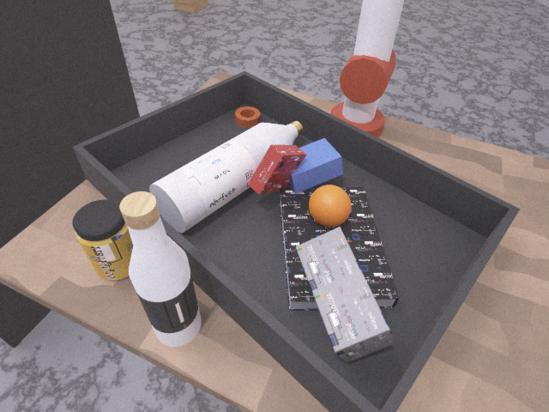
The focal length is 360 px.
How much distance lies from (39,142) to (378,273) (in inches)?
35.27

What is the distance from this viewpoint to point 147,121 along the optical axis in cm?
67.4

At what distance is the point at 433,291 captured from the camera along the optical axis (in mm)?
525

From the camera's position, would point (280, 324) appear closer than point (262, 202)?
Yes

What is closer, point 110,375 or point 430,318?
point 430,318

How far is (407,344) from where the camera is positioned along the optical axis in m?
0.468

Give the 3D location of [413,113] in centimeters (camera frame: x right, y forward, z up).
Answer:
(80.1, 206.8, 53.0)

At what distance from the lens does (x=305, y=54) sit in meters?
2.541

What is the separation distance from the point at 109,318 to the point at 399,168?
522mm

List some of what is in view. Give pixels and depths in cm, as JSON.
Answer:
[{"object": "box", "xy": [276, 168], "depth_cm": 53.2}, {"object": "block", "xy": [316, 166], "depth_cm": 59.0}, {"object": "jar", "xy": [105, 238], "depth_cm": 45.1}]

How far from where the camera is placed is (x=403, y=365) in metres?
0.450

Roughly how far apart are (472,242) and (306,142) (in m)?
0.364

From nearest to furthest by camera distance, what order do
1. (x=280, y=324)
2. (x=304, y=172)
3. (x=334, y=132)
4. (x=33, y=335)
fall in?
(x=280, y=324), (x=304, y=172), (x=334, y=132), (x=33, y=335)

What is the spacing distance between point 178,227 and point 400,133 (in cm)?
52.9

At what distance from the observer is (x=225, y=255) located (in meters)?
0.552

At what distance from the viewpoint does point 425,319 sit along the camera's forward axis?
0.493m

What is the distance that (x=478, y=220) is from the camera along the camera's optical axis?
593mm

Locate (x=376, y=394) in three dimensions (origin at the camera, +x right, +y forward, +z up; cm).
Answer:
(12.0, 42.5, -22.2)
